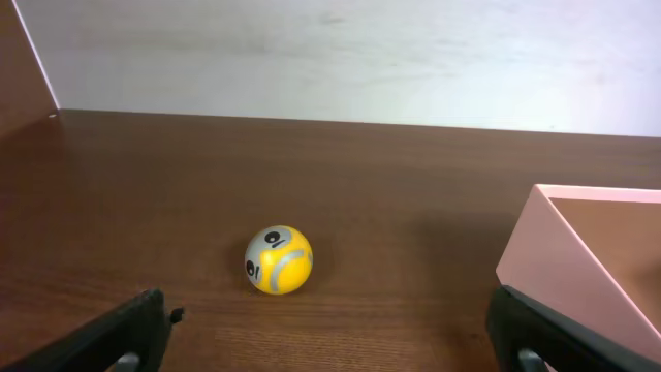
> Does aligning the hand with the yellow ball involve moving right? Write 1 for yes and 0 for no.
0
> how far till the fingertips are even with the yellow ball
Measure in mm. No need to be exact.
To be level with the yellow ball, the gripper must still advance 151mm.
